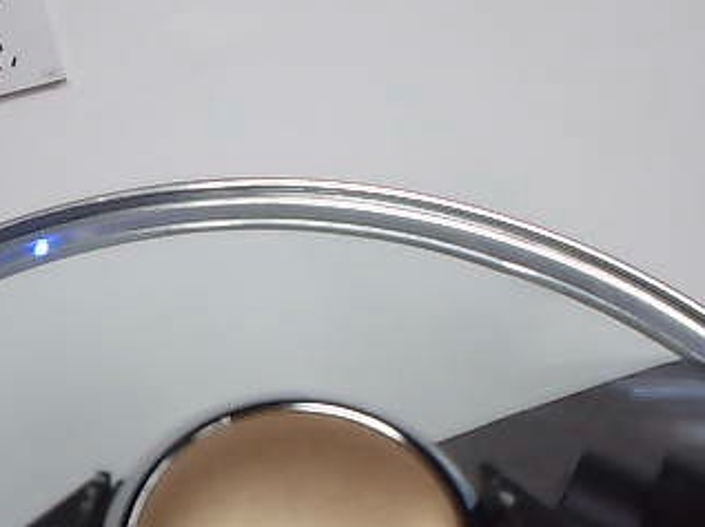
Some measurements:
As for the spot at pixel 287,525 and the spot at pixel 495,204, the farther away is the spot at pixel 495,204.
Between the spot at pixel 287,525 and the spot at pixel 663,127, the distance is 101.6cm.
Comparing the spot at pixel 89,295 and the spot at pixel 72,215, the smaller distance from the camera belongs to the spot at pixel 72,215.
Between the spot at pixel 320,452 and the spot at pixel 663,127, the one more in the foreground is the spot at pixel 320,452.
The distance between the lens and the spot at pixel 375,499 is 10.5cm.
